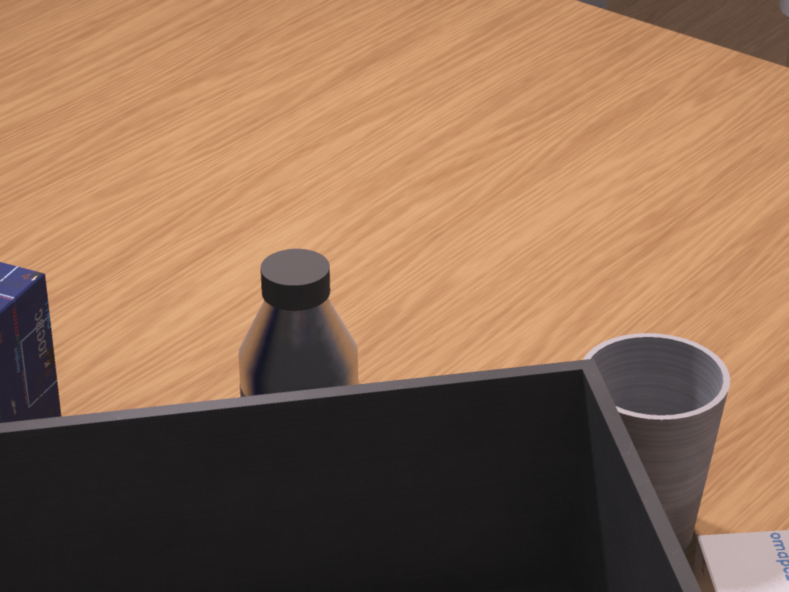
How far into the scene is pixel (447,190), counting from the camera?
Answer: 1239 mm.
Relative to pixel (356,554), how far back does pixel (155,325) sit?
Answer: 214 mm.
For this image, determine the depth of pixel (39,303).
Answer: 872 mm.
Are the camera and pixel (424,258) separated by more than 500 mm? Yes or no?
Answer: Yes.
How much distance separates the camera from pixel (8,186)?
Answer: 1246 mm.
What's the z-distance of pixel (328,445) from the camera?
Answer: 868 mm.
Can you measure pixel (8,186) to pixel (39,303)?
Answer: 389 mm.
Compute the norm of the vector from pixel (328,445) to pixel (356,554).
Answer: 62 mm.
